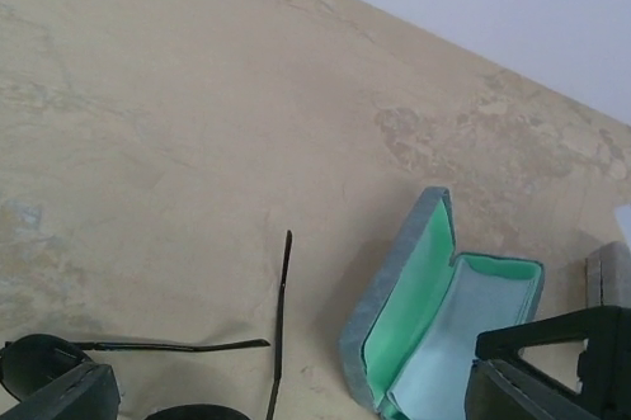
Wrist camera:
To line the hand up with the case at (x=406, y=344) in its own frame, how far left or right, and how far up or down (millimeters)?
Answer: right by 77 millimeters; down by 148 millimeters
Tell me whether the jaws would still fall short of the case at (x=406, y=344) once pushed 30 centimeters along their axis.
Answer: no
